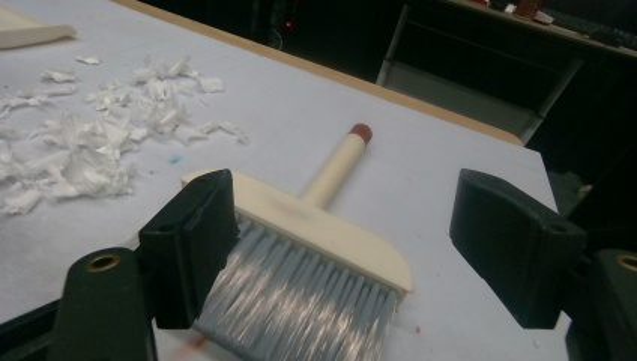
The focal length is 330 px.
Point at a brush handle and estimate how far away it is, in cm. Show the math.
Position in the image: (322, 190)
Edge pixels: (329, 159), (348, 173)
Size in the image = sqrt((348 - 329)^2 + (173 - 159)^2) = 24 px
Actual size: about 2.1 cm
Depth = focal length * actual size / size in the image = 330 * 2.1 / 24 = 28.9 cm
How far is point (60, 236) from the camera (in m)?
0.189
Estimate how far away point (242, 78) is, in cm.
40.6
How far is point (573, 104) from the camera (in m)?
1.455
